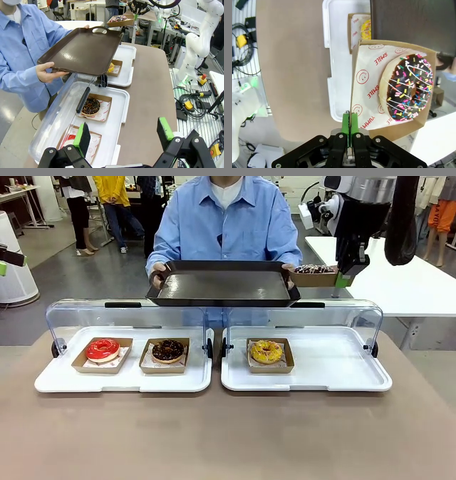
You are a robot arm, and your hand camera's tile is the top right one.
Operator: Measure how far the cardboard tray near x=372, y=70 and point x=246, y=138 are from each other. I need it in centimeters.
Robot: They're about 239.7 cm apart.
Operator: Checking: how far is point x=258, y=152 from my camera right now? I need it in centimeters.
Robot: Roughly 142.8 cm.
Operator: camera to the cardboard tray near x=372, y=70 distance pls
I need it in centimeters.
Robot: That's 17.5 cm.
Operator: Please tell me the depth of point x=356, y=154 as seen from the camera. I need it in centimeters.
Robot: Around 8.5 cm.
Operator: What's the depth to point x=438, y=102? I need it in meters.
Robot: That's 1.409 m.
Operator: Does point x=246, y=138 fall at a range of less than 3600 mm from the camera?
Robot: yes
